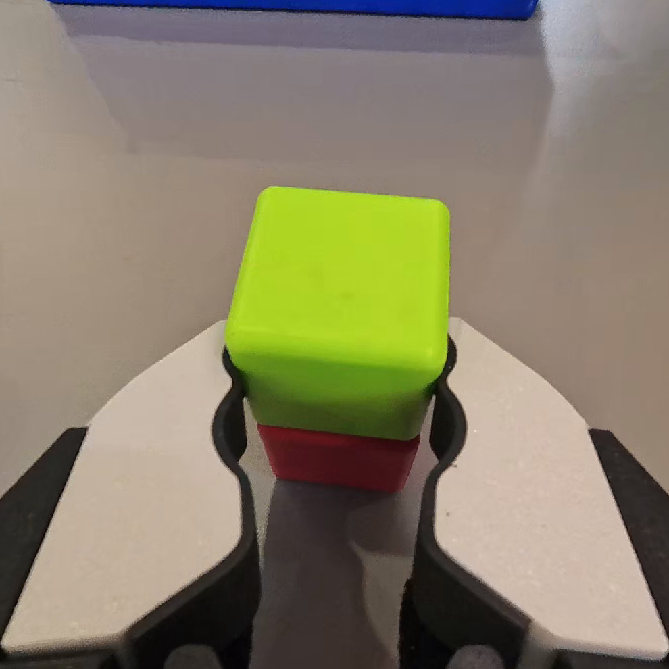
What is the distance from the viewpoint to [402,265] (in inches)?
4.31

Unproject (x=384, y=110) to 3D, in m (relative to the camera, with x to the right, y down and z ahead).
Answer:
(0.025, -0.105, 0.264)

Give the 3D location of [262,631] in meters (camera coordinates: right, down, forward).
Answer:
(-0.020, 0.083, 0.147)

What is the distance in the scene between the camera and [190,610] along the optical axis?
65mm

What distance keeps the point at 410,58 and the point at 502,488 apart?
26.3cm

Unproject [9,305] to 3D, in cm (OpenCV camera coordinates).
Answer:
(-12.1, -1.0, 20.7)

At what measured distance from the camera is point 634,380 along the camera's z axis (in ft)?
0.613

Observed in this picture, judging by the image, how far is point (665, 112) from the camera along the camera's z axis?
0.261m

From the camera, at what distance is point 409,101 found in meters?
0.268

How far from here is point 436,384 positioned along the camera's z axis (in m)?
0.108

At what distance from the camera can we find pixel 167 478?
0.081 m

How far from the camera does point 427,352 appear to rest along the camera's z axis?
0.328 ft

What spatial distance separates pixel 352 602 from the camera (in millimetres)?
150
